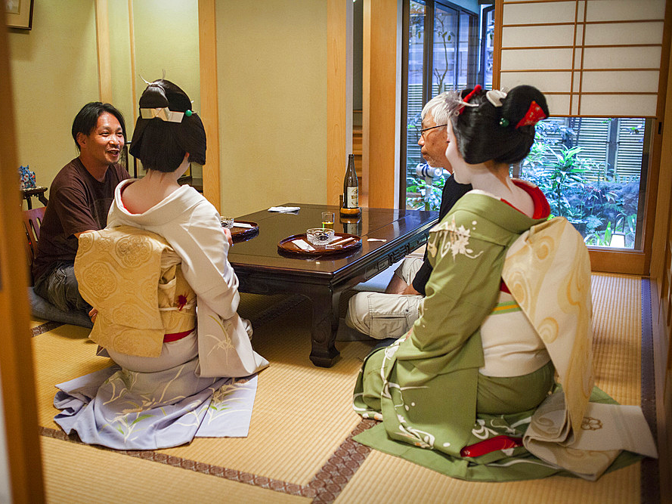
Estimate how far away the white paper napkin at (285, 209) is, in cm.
450.4
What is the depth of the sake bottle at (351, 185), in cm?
418.8
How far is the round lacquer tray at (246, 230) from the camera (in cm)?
358.8
